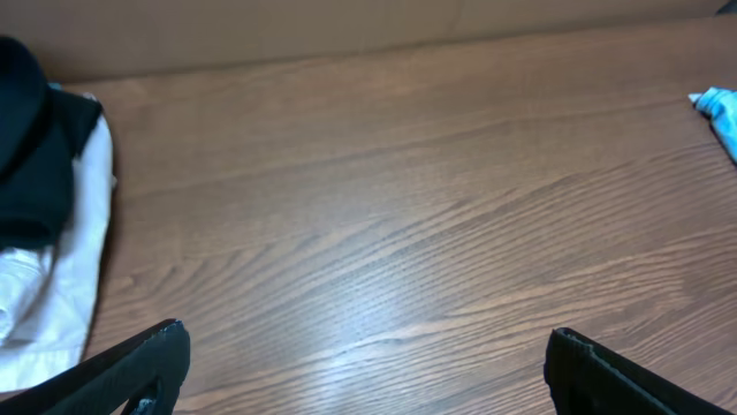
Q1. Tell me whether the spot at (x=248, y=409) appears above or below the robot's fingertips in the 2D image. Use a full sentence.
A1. In the 2D image, the spot at (x=248, y=409) is below the robot's fingertips.

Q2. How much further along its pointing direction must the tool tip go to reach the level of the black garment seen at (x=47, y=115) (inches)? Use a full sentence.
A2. The forward offset of the black garment seen at (x=47, y=115) from the gripper's fingertips along the gripper's pointing direction is 9.4 inches.

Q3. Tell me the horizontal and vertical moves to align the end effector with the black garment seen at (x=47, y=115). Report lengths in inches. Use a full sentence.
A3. Centering the claw on the black garment seen at (x=47, y=115) means moving it 10.5 inches to the left and 0.2 inches up.

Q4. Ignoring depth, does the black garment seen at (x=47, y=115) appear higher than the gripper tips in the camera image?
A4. Yes.

